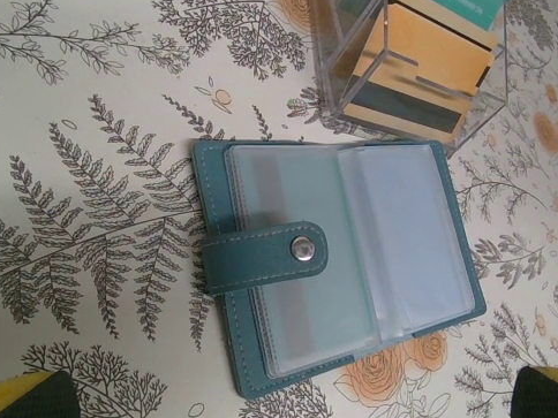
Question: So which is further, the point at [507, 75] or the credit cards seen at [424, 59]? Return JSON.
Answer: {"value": "point at [507, 75]"}

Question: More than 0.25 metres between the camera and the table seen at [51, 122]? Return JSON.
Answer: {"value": false}

